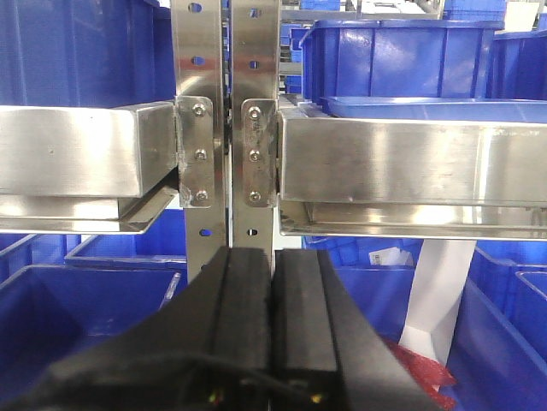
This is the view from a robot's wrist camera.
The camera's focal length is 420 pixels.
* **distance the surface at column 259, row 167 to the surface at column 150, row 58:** 46 cm
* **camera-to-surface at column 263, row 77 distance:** 40 cm
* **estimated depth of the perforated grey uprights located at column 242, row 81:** 40 cm
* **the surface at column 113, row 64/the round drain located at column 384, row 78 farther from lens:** No round drain in this image
